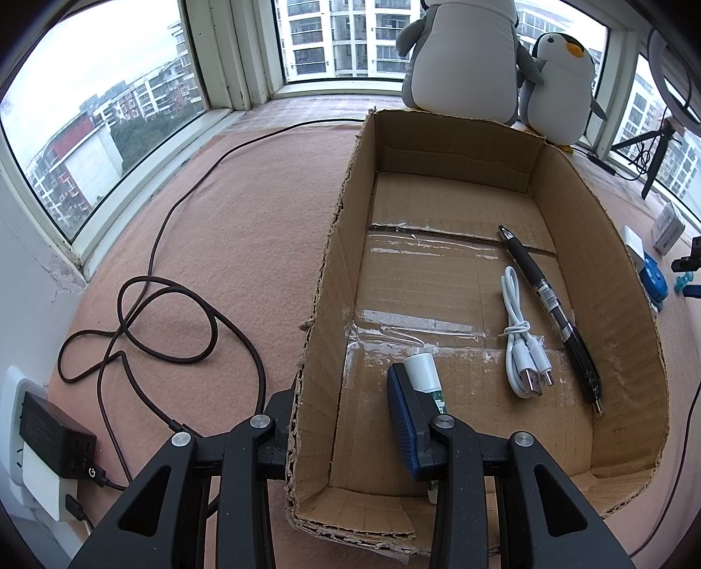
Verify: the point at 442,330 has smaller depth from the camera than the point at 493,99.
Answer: yes
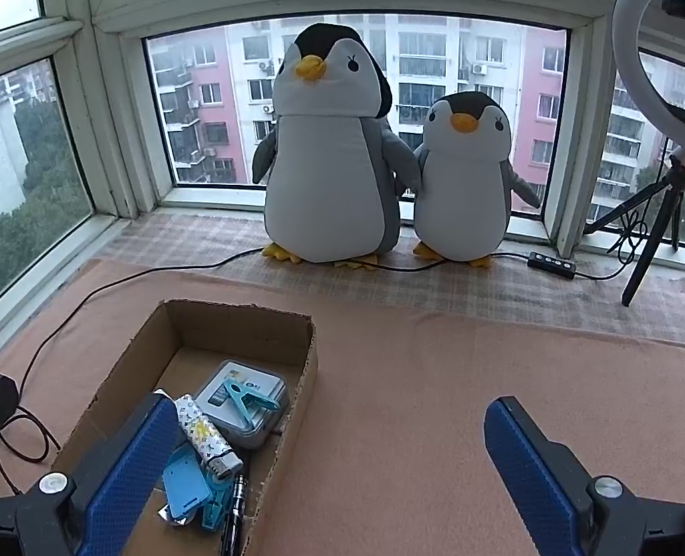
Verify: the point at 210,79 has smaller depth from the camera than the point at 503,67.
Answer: no
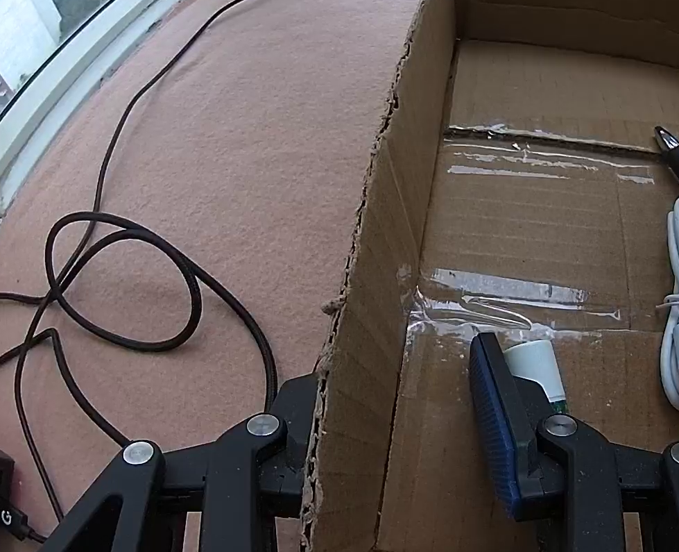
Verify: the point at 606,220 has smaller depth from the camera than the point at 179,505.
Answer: no
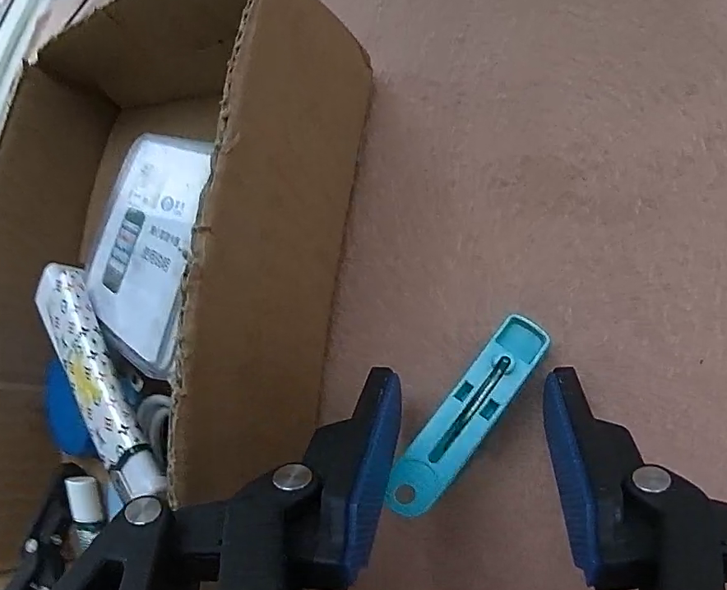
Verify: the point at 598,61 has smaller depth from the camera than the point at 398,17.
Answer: yes
